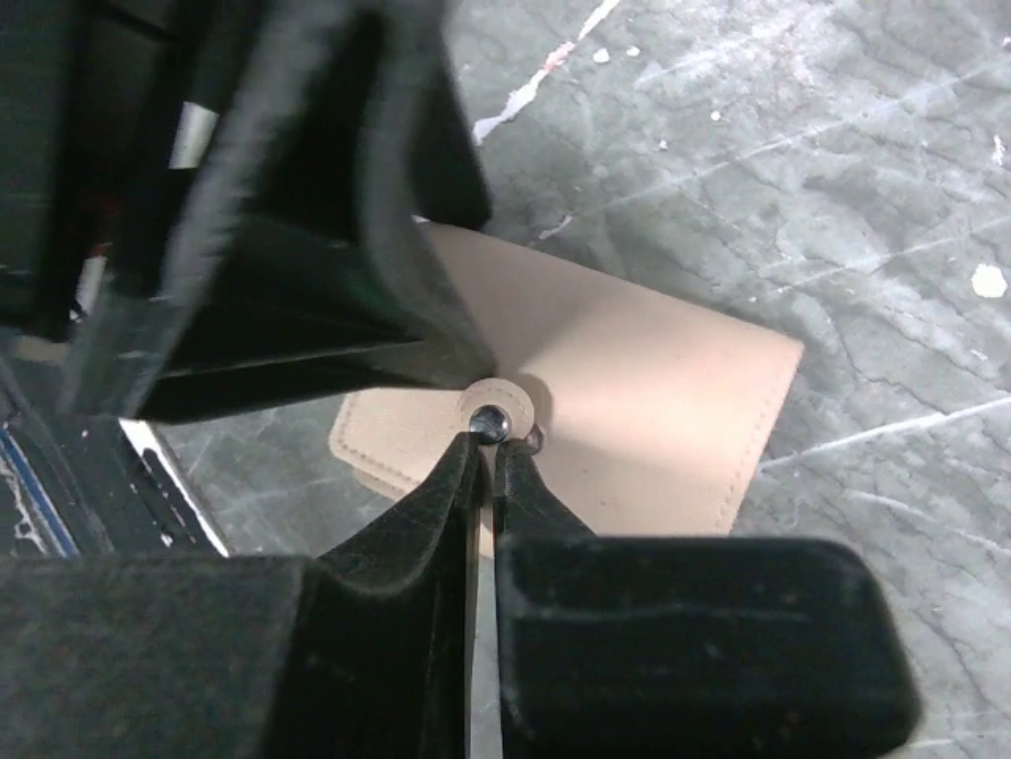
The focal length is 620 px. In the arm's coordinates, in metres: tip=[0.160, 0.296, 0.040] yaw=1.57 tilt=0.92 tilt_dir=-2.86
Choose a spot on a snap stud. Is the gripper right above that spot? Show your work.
Snap stud: at (487, 421)
Where the gripper would land: (542, 432)
Offset right in the image ≈ -0.003 m
Offset up in the image ≈ 0.006 m
Image right, in the arm's axes = (cos(yaw), sin(yaw)) = (cos(1.57), sin(1.57)) = (0.001, 1.000)
Image up, in the arm's axes = (-sin(yaw), cos(yaw)) = (-1.000, 0.001)
Move = offset right × image right + offset up × image up = -0.003 × (0.001, 1.000) + 0.006 × (-1.000, 0.001) = (-0.006, -0.003) m
Goal = tip + move = (0.160, 0.296) + (-0.006, -0.003) = (0.154, 0.293) m
Length of the move = √((-0.006)² + (-0.003)²) = 0.007 m
Lined up (within 0.02 m)? 0.007 < 0.02, so yes
